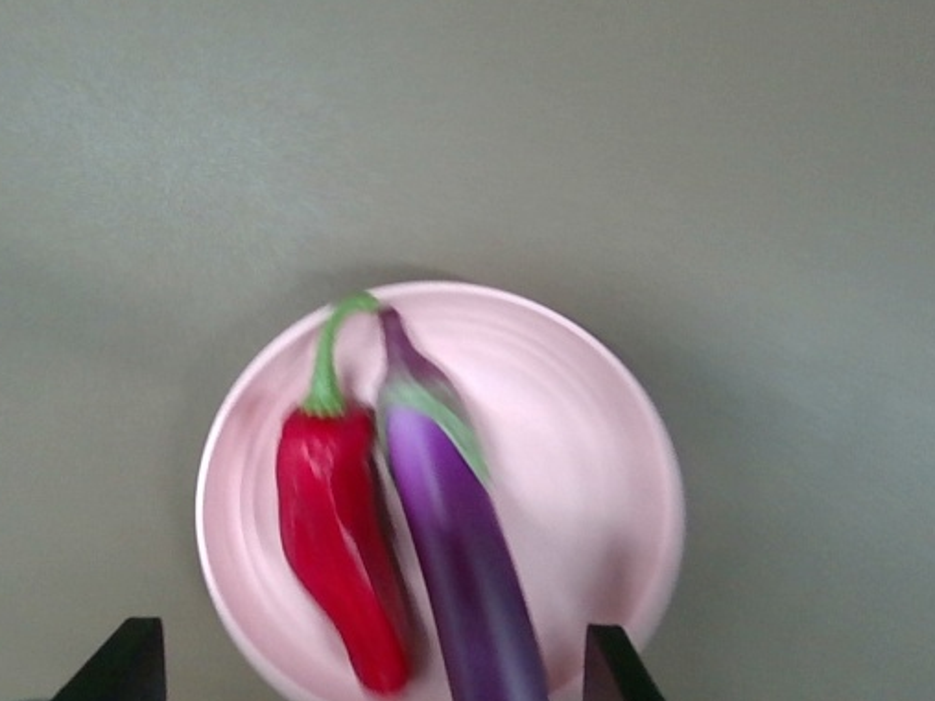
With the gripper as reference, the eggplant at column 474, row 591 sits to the right.
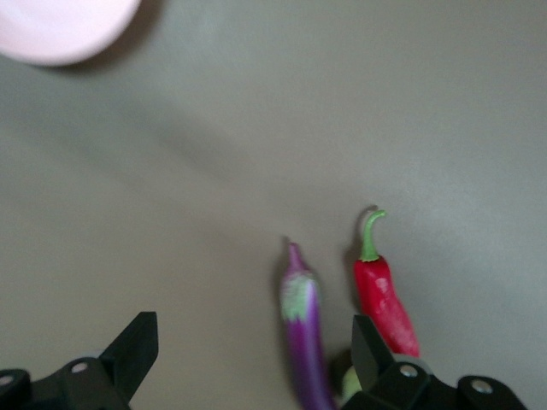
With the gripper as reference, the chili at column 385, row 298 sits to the right.
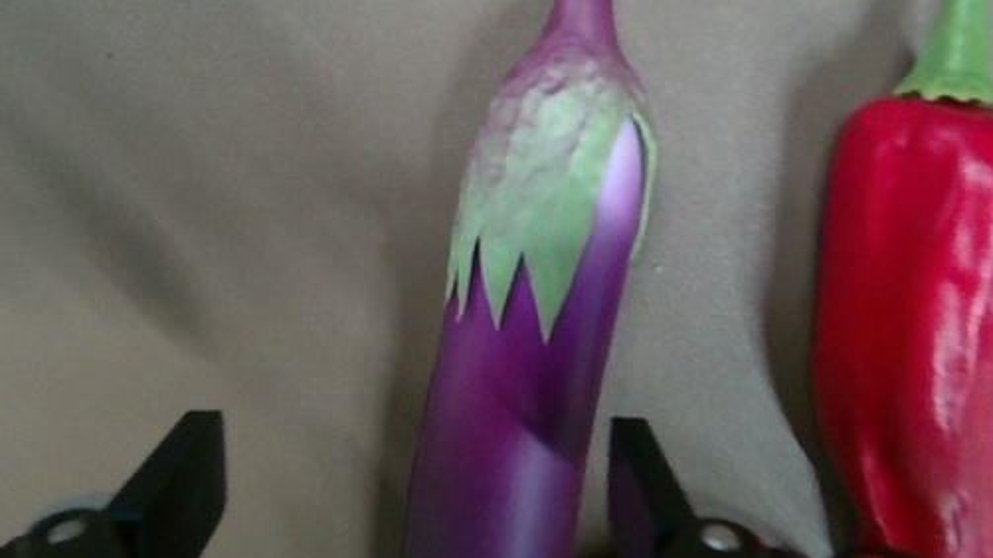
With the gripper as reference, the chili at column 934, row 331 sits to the right.
